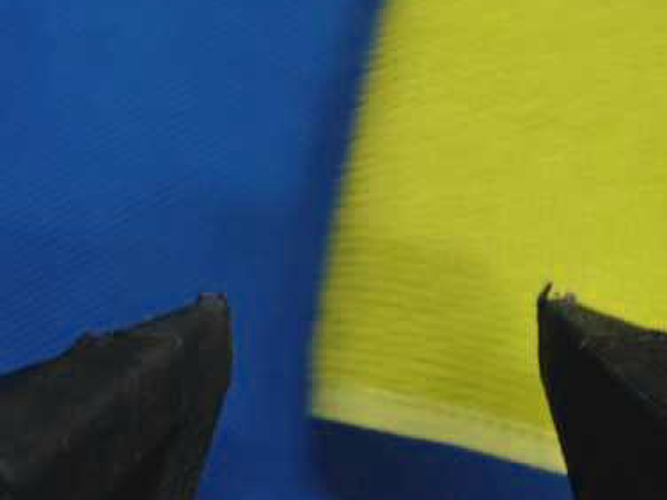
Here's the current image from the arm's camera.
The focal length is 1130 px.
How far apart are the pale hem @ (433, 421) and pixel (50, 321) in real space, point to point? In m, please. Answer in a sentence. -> The direct distance between the pale hem @ (433, 421) and pixel (50, 321) works out to 0.059 meters.
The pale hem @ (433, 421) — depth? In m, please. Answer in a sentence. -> Looking through the camera, the pale hem @ (433, 421) is about 0.162 meters away.
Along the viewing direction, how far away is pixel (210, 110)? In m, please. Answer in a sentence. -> Along the camera's viewing axis, pixel (210, 110) is 0.176 meters out.
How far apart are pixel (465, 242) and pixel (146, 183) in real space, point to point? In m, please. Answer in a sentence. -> distance from pixel (465, 242) to pixel (146, 183) is roughly 0.049 meters
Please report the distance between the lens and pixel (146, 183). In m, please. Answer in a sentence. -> Pixel (146, 183) has a depth from the camera of 0.174 meters.
